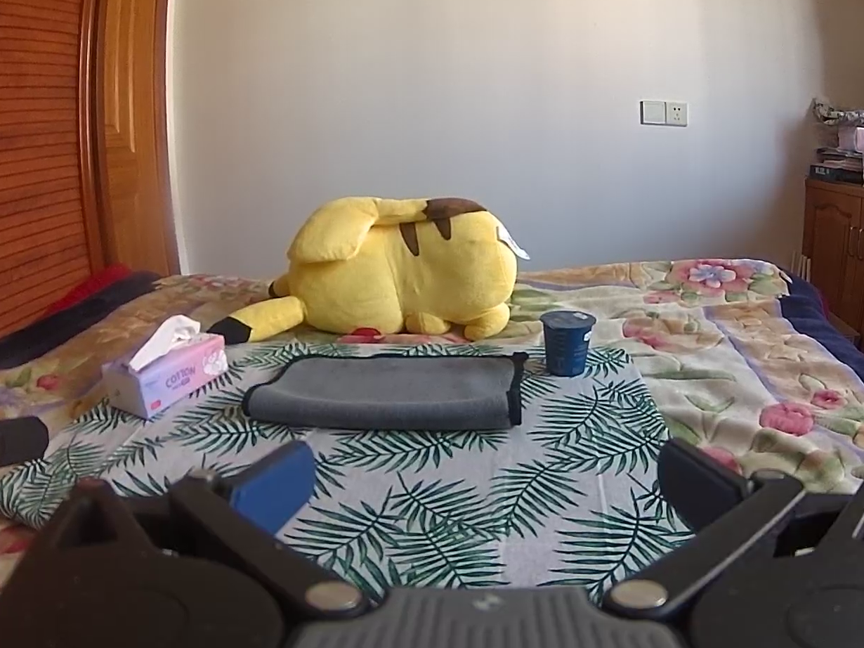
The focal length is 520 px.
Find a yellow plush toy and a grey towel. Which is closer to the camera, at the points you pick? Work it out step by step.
Yellow plush toy: pixel (382, 264), depth ≈ 82.0 cm
Grey towel: pixel (449, 404), depth ≈ 50.7 cm
Comparison: 50.7 < 82.0
Closer to the camera: grey towel
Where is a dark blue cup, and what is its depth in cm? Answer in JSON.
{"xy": [565, 327], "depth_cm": 61.0}
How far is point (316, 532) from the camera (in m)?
0.35
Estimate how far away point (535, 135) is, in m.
1.72
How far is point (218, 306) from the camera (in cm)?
94.2
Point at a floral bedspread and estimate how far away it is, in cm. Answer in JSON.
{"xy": [737, 385], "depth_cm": 61.5}
